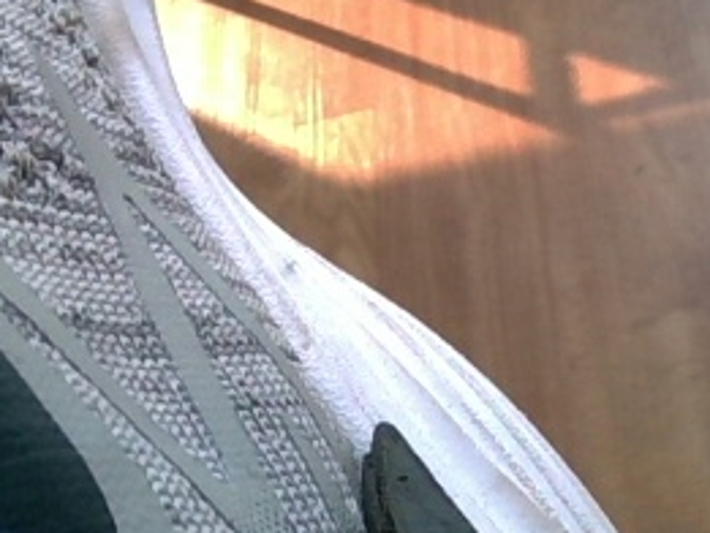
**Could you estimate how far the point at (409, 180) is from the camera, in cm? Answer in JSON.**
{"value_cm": 69.0}

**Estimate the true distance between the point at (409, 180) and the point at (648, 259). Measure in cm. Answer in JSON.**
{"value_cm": 15.6}

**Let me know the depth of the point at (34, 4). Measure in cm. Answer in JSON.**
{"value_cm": 10.3}

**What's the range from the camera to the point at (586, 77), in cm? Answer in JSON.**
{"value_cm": 67.7}

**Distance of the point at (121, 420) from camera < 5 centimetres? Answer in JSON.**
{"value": false}

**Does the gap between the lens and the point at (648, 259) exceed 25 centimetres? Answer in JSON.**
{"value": true}

